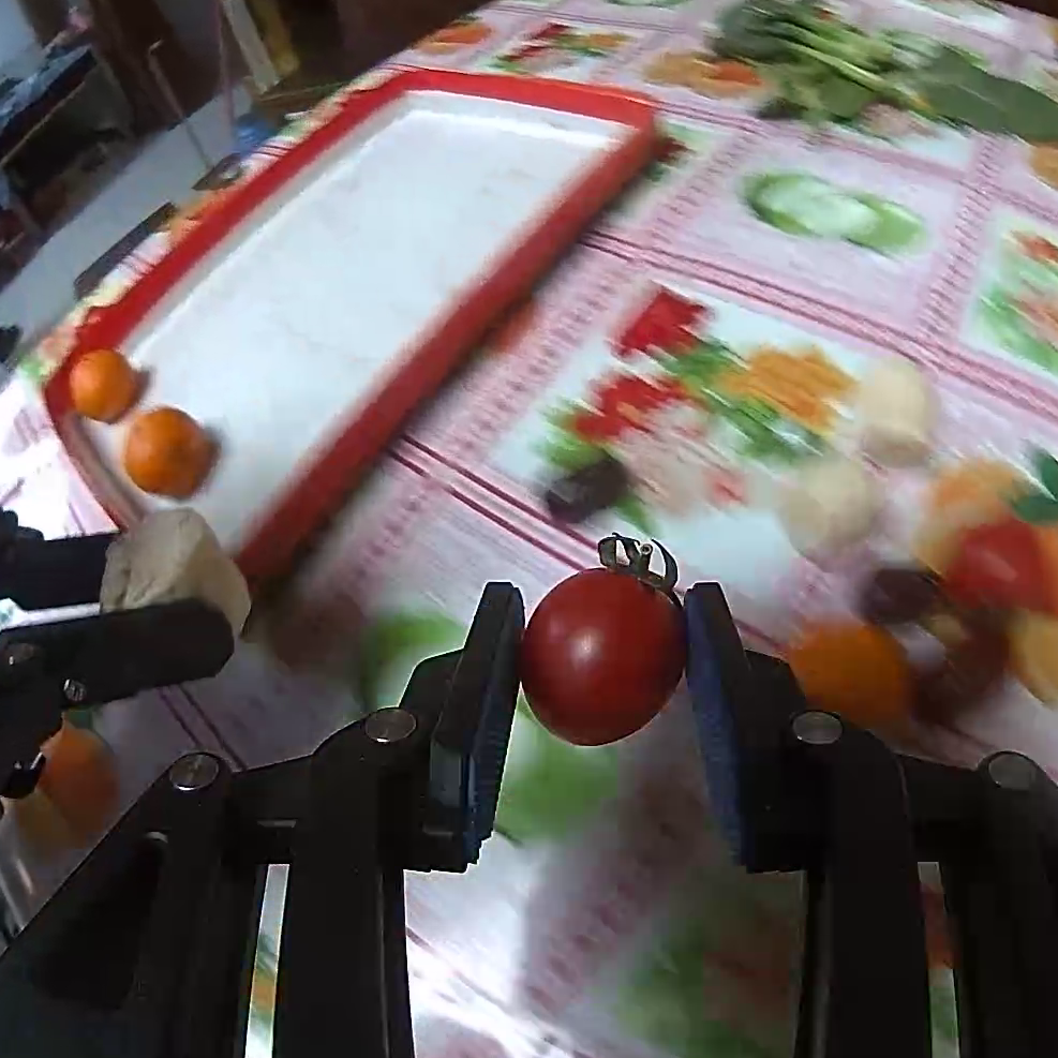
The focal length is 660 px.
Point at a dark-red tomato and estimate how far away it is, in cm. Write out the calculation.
Position in the image: (602, 643)
Opposite edges: (532, 617), (668, 699)
Apparent span = sqrt((668 - 532)^2 + (699 - 617)^2) = 159 px
Real span: about 2.7 cm
Depth = focal length * real span / apparent span = 660 * 2.7 / 159 = 11.2 cm
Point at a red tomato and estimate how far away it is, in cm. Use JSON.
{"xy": [996, 566], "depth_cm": 14.2}
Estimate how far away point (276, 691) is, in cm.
17.9
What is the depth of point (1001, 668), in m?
0.149
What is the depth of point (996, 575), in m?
0.141
